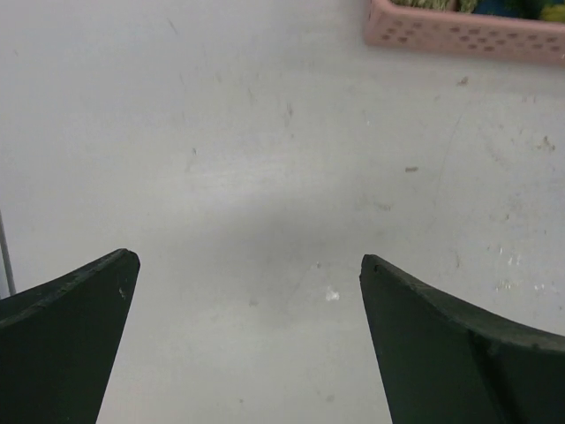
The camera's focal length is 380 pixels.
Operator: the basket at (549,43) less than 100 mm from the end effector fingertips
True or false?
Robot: False.
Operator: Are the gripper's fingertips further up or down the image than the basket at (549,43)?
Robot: Down.
